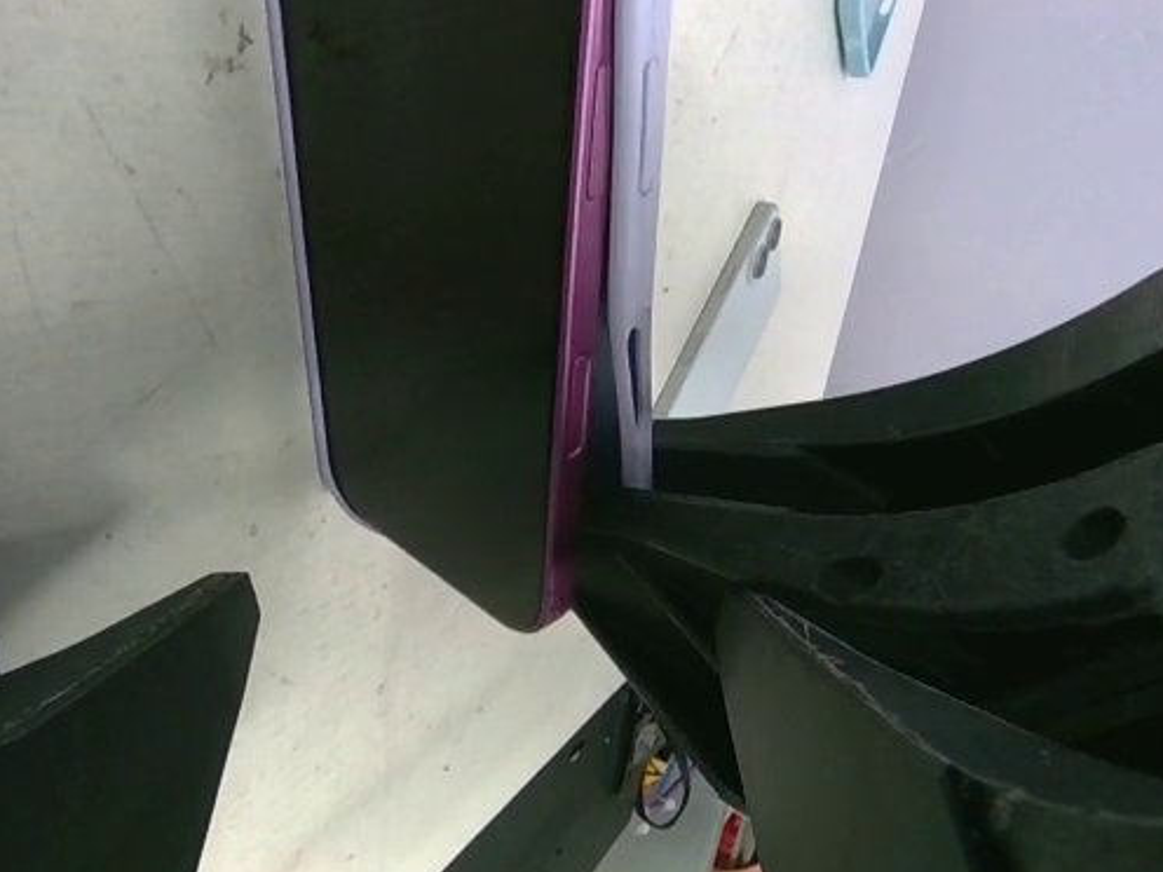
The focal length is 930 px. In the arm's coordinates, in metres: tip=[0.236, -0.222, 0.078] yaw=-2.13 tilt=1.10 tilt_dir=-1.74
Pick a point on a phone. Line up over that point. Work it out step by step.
Phone: at (441, 52)
Spot straight below the gripper: (195, 498)
Gap right in the image: about 0.024 m
Gap up in the image: about 0.079 m
Image right, in the arm's axes = (cos(yaw), sin(yaw)) = (cos(-2.13), sin(-2.13)) = (-0.531, -0.848)
Image up, in the arm's axes = (-sin(yaw), cos(yaw)) = (0.848, -0.531)
Move = gap right * image right + gap up * image up = 0.024 * (-0.531, -0.848) + 0.079 * (0.848, -0.531) = (0.054, -0.062) m
Target = tip + move = (0.236, -0.222) + (0.054, -0.062) = (0.290, -0.284) m
Distance to move = sqrt(0.054^2 + (-0.062)^2) = 0.082 m
Lined up before moving (within 0.02 m)? 0.082 >= 0.02, so no
